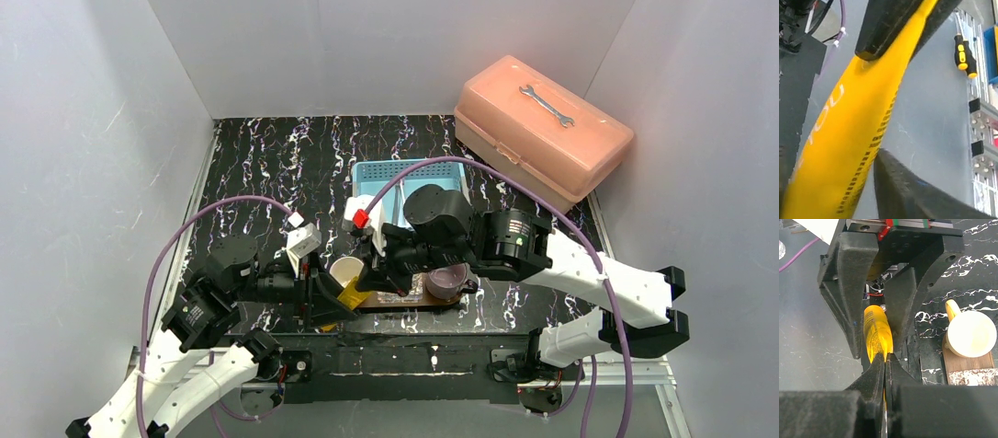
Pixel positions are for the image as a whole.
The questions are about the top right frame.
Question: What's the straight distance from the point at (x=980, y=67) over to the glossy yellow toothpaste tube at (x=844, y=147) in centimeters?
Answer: 84.5

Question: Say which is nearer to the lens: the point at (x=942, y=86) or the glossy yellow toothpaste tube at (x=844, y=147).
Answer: glossy yellow toothpaste tube at (x=844, y=147)

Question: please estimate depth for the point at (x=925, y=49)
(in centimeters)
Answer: 78.5

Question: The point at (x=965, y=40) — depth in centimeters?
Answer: 91.1

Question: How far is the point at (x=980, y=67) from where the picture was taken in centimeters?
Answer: 90.7

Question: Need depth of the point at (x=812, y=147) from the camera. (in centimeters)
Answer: 11.1

